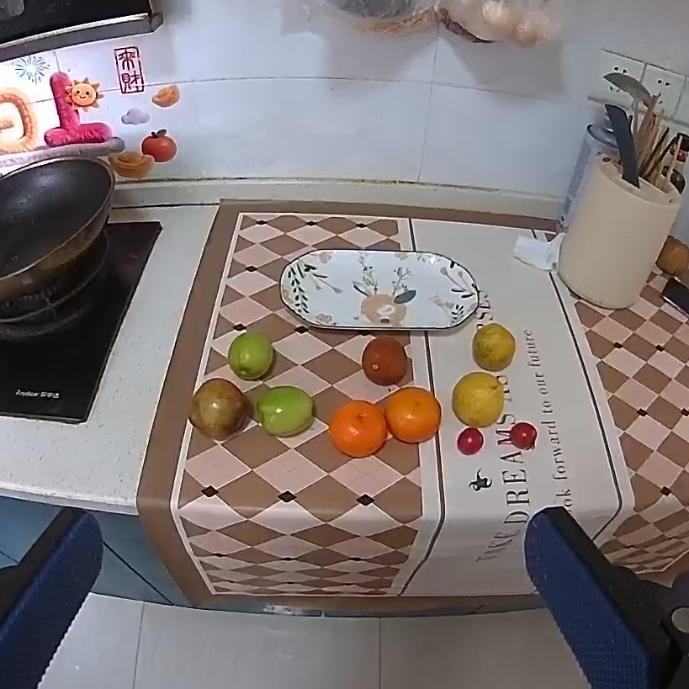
Input: A hand sweeping in sideways from the right side of the frame would come level with which one first, the brownish pear or the wok?
Output: the brownish pear
Input: In standard image coordinates, where y grows downward, which of the wok or the brownish pear has the larger y value?
Output: the brownish pear
Input: Starting at the middle of the photo, does the path to the cream utensil holder at (617, 242) head away from or towards the right border?
Output: towards
Input: Assuming grippers parked at each side edge of the image and the closer one picks things up, will the left gripper pick up the brownish pear?
Output: yes
